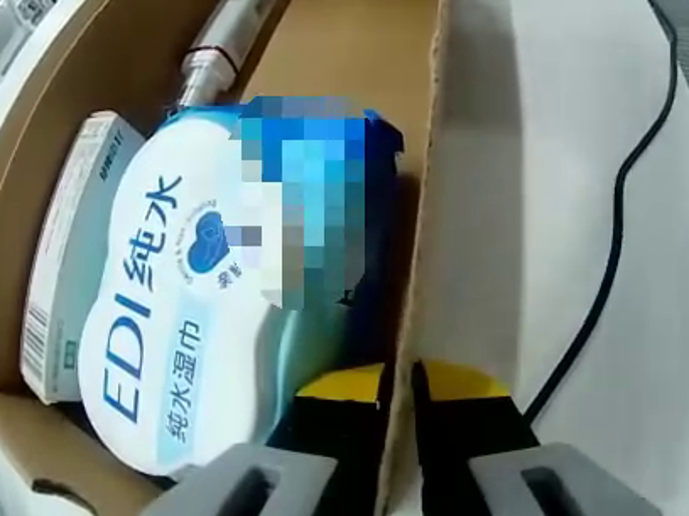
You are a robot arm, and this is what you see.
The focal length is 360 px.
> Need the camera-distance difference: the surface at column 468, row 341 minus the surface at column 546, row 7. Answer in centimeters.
about -2.5 cm
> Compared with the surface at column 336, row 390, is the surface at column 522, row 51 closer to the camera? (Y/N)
N
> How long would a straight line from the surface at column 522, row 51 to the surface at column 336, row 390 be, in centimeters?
about 17.4 cm
